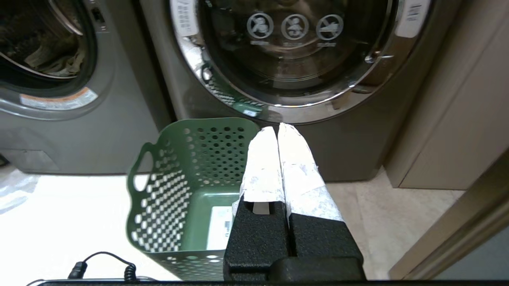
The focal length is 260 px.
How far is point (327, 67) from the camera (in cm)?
61.2
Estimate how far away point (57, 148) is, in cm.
87.8
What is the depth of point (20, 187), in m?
0.96
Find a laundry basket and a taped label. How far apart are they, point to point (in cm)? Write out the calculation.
Laundry basket: pixel (179, 221), depth ≈ 77.9 cm
Taped label: pixel (69, 102), depth ≈ 77.4 cm
Offset across the image ≈ 49.0 cm
Depth offset = 77.9 - 77.4 = 0.5 cm
Straight-line distance = √(offset across the image² + depth offset²) = √(49.0² + 0.5²) = 49.0 cm
